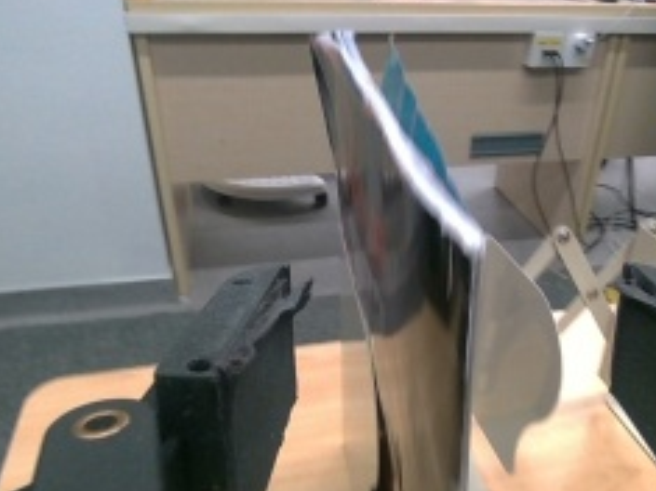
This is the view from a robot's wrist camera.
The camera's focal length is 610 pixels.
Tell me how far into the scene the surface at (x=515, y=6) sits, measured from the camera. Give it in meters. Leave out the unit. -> 1.47
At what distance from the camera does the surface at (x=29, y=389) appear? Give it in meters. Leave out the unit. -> 1.41
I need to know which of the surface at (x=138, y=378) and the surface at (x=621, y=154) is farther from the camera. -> surface at (x=621, y=154)
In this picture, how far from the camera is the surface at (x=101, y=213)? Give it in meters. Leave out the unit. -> 1.55
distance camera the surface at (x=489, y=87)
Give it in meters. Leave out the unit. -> 1.54
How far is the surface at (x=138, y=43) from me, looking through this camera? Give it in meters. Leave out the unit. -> 1.37
